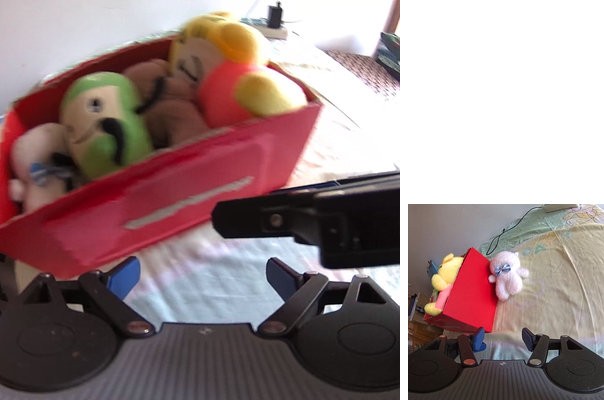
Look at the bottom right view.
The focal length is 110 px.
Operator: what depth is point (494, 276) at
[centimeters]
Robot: The camera is 28.5 centimeters from point (494, 276).
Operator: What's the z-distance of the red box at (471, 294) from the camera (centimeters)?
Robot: It's about 24.3 centimeters away.
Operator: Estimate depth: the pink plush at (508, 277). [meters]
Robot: Around 0.250 meters.
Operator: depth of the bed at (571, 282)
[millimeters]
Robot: Depth: 181 millimeters.
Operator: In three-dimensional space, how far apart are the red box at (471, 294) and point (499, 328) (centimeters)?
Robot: Looks like 10.0 centimeters.
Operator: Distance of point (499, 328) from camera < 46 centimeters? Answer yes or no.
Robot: Yes
